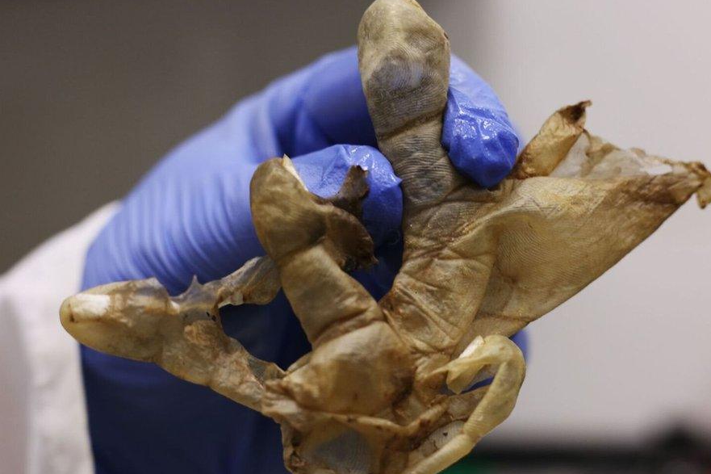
| width of the preserved skin specimen at x=433, y=299 | 0.145 m |
